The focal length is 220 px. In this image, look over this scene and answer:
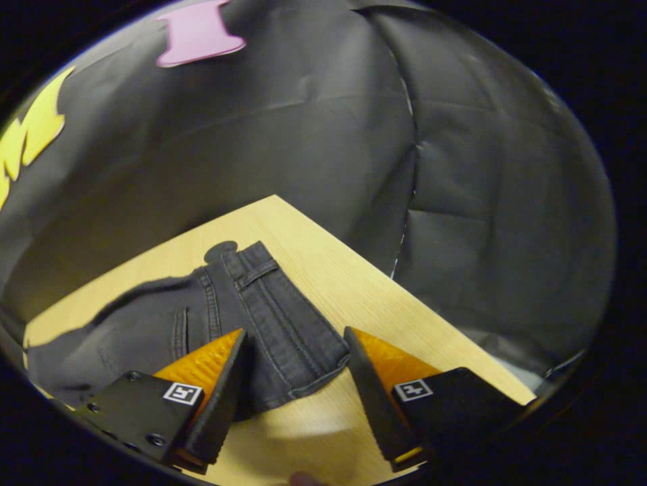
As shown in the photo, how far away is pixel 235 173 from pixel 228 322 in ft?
1.052

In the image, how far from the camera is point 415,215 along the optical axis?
57.7 cm

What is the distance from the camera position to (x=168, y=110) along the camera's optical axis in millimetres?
223

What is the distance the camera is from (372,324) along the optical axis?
6.10 inches

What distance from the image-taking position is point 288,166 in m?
0.406

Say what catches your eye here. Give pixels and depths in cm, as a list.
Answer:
- table [373,283]: 19.2 cm
- jeans [265,317]: 16.5 cm

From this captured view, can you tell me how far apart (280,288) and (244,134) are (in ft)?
1.068

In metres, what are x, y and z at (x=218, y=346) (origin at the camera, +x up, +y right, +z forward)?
(-0.076, -0.065, 0.112)

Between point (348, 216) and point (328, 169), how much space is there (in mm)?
125

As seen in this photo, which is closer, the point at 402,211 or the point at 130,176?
the point at 130,176

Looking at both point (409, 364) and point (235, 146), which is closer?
point (409, 364)

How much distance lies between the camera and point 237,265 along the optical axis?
227mm

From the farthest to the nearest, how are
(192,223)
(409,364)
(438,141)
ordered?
1. (438,141)
2. (192,223)
3. (409,364)

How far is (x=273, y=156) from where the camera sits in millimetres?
385

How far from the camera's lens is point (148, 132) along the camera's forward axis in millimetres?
223

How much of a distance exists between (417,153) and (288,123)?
1.079 feet

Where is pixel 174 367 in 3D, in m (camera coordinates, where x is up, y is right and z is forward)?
(-0.077, -0.077, 0.077)

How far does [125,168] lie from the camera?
22.9cm
